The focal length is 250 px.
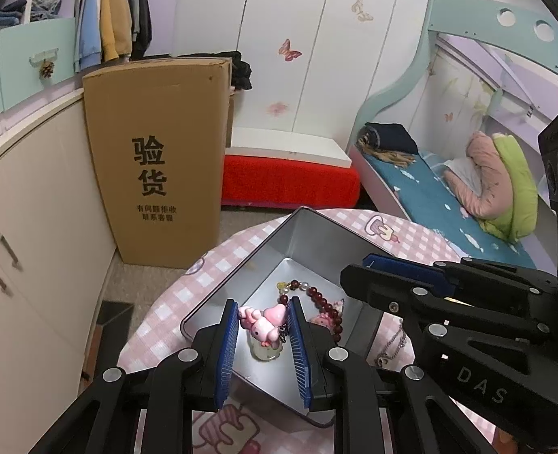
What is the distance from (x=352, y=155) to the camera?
148.5 centimetres

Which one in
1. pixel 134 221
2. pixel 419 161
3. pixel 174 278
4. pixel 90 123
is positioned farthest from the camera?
pixel 419 161

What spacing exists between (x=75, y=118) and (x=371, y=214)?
813 millimetres

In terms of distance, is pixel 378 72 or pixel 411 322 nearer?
pixel 411 322

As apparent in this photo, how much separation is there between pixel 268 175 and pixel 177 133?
23.79 inches

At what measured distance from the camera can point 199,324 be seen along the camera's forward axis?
0.131m

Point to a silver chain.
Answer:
[392, 343]

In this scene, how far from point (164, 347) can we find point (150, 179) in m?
0.722

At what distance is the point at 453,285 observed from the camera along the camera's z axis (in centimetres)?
10.7

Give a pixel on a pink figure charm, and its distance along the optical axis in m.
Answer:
(261, 323), 0.112 m

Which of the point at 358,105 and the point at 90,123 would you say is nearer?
the point at 90,123

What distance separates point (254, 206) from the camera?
1430 mm

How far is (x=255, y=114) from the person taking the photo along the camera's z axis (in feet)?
4.432

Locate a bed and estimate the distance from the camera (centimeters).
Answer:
[444, 192], 126.1 centimeters

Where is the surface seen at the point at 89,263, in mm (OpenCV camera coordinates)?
(-673, 117, 698)

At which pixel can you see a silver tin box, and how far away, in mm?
(305, 238), 230 mm

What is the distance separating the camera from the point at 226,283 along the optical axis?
0.464 ft

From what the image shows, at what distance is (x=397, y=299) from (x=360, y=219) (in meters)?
0.248

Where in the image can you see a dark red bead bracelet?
(322, 303)

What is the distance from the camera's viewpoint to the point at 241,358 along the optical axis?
169mm

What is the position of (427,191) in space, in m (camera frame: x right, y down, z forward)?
(0.804, -0.206, 1.182)

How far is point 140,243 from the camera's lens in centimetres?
92.4
